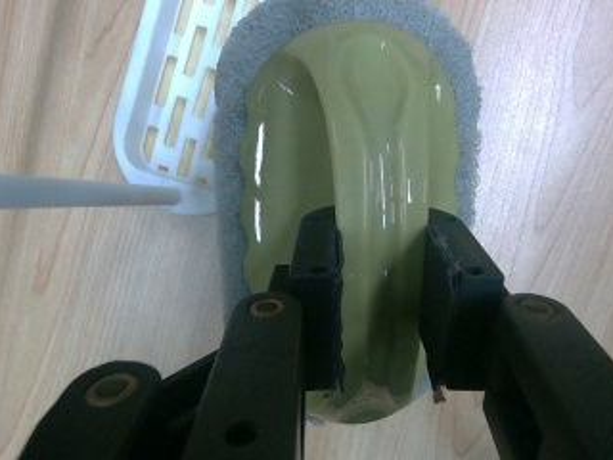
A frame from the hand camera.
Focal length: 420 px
Q: Point to the white rod, then give the depth in centimetres.
A: 48,190, 10 cm
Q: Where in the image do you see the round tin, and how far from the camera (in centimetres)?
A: Not visible
Q: Find a glossy olive-green handle. Give the pixel, then the depth in centimetres.
A: 364,163, 9 cm
